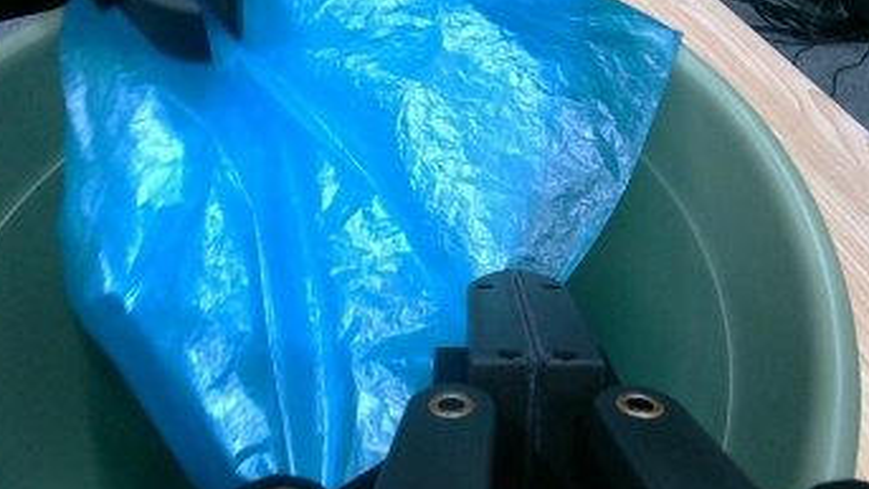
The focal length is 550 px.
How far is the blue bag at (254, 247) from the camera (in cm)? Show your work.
Physical size ≈ 12.6 cm
Edge pixels: (64, 247), (589, 247)
Size in pixels = 589 − 64 = 525 px
Depth = focal length × physical size / size in pixels = 550 × 12.6 / 525 = 13.2 cm
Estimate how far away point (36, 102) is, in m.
0.15
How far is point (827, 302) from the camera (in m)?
0.11
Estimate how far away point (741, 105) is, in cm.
13.1
